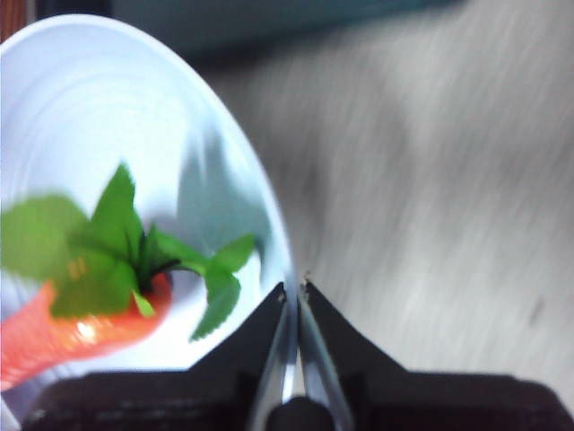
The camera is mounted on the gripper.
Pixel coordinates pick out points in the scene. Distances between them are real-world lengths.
Operator: dist pixel column 373, row 305 to pixel column 346, row 344?
Robot: 4.3 inches.
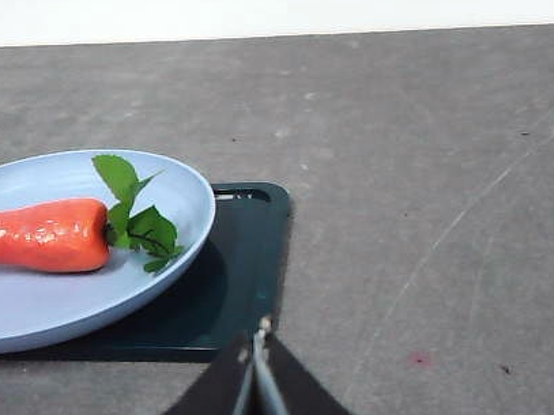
Operator: dist pixel column 222, row 385 to pixel column 44, row 297?
Robot: 10.4 inches.
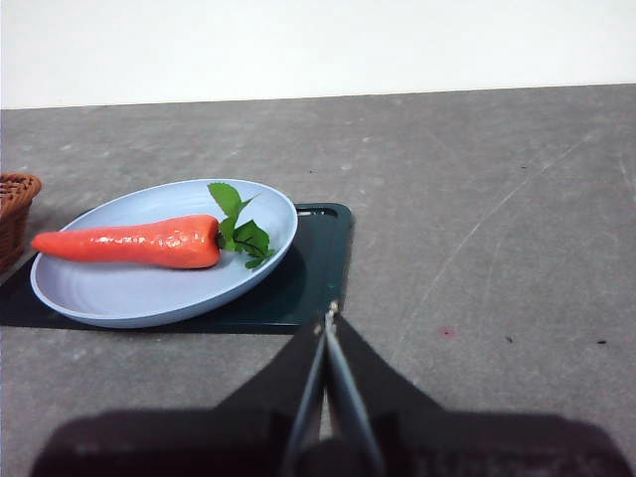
Operator: dist pixel column 160, row 375 to pixel column 42, row 290?
Robot: 4.4 inches.
